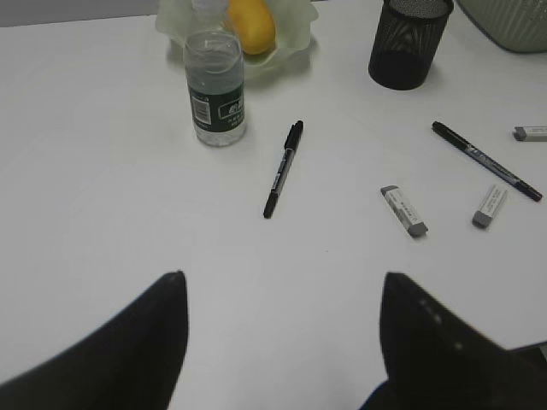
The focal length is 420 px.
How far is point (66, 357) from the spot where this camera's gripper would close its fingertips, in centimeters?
5.9

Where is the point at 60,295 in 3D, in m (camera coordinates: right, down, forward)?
(-0.184, 0.090, 0.366)

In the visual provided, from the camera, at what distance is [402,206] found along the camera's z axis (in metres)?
0.42

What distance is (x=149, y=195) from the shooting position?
43.5cm

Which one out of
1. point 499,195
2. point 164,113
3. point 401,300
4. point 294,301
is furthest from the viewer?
point 164,113

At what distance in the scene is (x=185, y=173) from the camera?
0.45 meters

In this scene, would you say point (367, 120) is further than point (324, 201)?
Yes

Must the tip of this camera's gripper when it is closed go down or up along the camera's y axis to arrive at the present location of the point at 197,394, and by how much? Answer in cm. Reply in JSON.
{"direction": "down", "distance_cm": 12.2}

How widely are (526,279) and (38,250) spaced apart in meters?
0.45

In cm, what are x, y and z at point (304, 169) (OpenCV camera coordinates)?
(3.4, -2.4, 46.3)

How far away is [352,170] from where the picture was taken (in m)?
0.47

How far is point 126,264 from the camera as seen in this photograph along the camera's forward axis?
38.6 cm

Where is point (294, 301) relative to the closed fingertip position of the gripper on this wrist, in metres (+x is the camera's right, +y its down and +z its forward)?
(0.016, 0.065, 0.249)

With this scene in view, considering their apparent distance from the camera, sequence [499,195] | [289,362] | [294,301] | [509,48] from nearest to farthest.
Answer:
[289,362], [294,301], [499,195], [509,48]

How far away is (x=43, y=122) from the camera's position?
496 mm

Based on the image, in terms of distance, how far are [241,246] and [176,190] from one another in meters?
0.10

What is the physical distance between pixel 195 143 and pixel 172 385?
0.39 m

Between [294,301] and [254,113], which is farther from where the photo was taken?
[254,113]

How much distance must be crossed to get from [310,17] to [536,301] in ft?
1.41

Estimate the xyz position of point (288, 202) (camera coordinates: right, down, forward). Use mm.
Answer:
(15, 11, 435)

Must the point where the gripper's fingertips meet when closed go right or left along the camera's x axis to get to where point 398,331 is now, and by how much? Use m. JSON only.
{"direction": "right", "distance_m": 0.028}

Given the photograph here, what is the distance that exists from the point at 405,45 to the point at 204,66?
0.26 metres

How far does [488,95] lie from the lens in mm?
551

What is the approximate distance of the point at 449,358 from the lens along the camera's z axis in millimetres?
77

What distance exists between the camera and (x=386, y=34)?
518 millimetres

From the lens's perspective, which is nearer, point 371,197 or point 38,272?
point 38,272

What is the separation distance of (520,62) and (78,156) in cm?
59.5
